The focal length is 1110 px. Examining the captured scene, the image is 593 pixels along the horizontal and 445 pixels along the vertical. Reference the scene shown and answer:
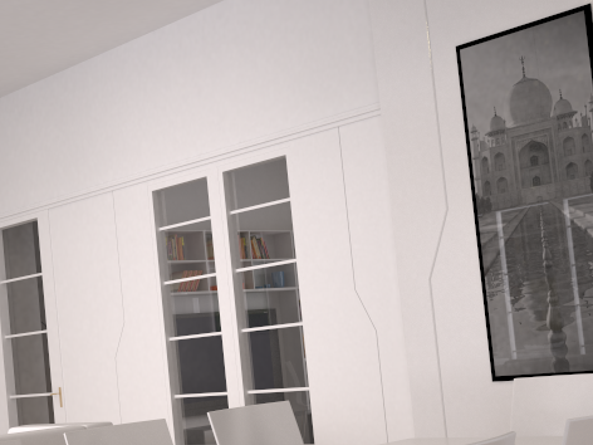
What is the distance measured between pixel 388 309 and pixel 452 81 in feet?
4.53

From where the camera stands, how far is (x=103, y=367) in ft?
27.6

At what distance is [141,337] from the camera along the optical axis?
8.10m

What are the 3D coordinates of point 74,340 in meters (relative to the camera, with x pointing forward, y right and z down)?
(8.68, -1.75, 0.92)

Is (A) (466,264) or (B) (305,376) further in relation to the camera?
(B) (305,376)

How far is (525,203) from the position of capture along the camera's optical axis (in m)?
5.69

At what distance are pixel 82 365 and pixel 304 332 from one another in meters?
2.42

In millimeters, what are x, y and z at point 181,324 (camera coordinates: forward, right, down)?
(7862, -818, 728)

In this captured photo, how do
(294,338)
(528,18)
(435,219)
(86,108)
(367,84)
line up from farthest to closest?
(86,108), (294,338), (367,84), (435,219), (528,18)

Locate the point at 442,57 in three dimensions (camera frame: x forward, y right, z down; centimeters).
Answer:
(607, 78, -88)

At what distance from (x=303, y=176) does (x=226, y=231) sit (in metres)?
0.78

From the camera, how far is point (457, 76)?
6008mm

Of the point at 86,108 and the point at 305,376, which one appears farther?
the point at 86,108

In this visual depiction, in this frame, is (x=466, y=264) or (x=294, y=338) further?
(x=294, y=338)

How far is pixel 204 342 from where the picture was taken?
769cm

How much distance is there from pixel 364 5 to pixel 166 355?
2869mm

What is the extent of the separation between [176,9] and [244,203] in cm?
140

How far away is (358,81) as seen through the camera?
22.0 feet

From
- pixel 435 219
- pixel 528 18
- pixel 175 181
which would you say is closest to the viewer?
pixel 528 18

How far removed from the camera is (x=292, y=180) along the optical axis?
707 cm

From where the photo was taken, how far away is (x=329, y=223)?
684 centimetres

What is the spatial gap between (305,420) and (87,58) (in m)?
3.37

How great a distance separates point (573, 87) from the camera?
5517mm
